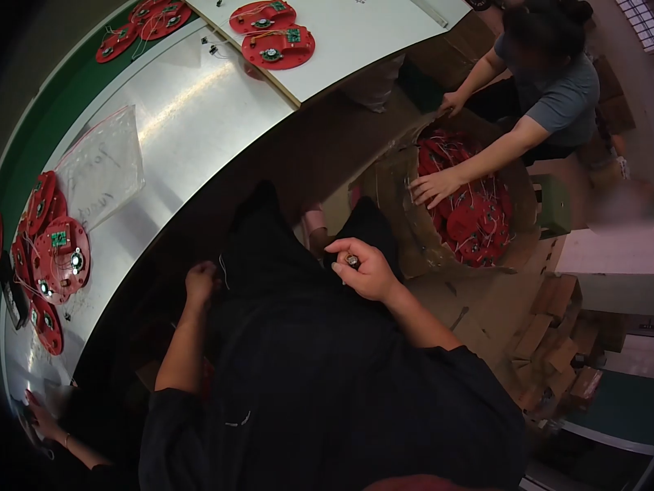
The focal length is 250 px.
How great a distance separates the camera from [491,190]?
882mm

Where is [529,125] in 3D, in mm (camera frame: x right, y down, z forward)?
(501, -301, 424)

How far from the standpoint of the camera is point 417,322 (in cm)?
36.8

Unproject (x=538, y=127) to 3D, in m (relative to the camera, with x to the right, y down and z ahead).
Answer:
(0.527, -0.298, 0.413)

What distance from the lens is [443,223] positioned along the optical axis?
785 millimetres

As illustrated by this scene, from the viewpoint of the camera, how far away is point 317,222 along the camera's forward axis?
1.04 metres

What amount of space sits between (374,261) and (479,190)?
732 millimetres

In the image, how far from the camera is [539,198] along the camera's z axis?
943 millimetres

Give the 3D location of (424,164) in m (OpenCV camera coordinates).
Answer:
(0.327, -0.276, 0.776)

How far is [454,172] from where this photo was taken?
1.931 ft

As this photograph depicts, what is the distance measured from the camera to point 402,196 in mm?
719

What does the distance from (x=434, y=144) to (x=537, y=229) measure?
612mm

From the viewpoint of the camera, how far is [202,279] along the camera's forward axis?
0.48 metres

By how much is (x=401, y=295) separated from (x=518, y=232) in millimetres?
917

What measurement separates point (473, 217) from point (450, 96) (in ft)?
1.45

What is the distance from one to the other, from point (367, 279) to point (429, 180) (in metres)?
0.42

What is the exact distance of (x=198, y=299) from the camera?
450mm

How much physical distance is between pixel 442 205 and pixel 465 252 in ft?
0.64
